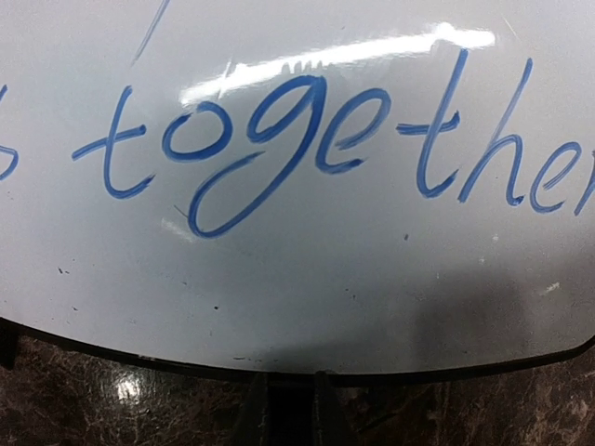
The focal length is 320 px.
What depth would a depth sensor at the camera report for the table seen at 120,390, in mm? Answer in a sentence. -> Relative to the camera, the table seen at 120,390 sits at a depth of 112 mm.
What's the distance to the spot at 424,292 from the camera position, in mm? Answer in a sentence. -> In this image, the depth of the spot at 424,292 is roughly 88 mm.
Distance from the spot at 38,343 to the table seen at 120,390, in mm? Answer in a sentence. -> The segment joining the table seen at 120,390 and the spot at 38,343 has a length of 55 mm.
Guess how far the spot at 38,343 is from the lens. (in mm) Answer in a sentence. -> The distance between the camera and the spot at 38,343 comes out to 118 mm.
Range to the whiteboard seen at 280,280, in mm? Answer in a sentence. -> The whiteboard seen at 280,280 appears at a camera distance of 87 mm.
